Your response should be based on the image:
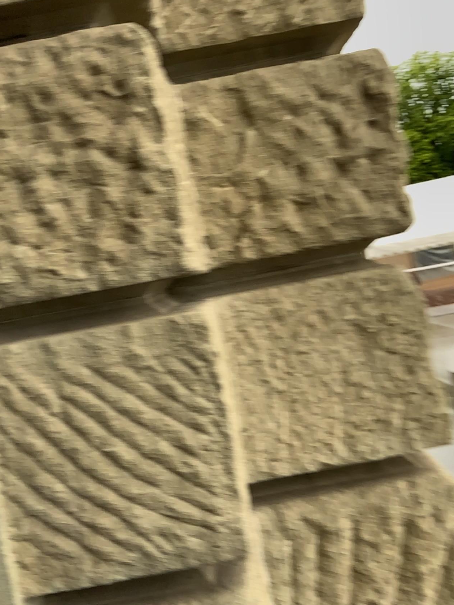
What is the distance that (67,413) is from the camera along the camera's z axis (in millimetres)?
1010

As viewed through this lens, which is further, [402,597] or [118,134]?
[402,597]

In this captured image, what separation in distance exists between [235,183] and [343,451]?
68cm

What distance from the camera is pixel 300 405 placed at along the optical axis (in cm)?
138

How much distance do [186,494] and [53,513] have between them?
0.77ft

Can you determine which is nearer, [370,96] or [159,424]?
[159,424]

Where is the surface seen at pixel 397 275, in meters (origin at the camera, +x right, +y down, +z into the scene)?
(0.41, -0.06, 1.38)

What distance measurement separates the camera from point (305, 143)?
1.33 m

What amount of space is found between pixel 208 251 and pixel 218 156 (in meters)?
0.25

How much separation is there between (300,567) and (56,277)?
0.90 metres

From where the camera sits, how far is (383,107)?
4.37 feet

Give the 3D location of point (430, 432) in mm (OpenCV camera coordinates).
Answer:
(480, 307, 1378)

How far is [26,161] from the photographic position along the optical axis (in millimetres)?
985

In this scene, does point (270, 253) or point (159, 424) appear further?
point (270, 253)

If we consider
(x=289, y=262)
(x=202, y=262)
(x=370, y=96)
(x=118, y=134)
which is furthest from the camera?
(x=289, y=262)

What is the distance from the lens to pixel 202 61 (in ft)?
4.57

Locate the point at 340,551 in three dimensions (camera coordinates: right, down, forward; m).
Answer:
(0.27, 0.59, 1.38)

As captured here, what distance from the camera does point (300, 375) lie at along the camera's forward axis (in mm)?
1376

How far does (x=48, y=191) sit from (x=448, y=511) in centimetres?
114

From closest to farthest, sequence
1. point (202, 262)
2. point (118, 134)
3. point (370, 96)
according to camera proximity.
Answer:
point (118, 134) < point (202, 262) < point (370, 96)

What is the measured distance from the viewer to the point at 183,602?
1046 millimetres

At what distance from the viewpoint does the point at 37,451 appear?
1.01 meters

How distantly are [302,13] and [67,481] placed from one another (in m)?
1.11
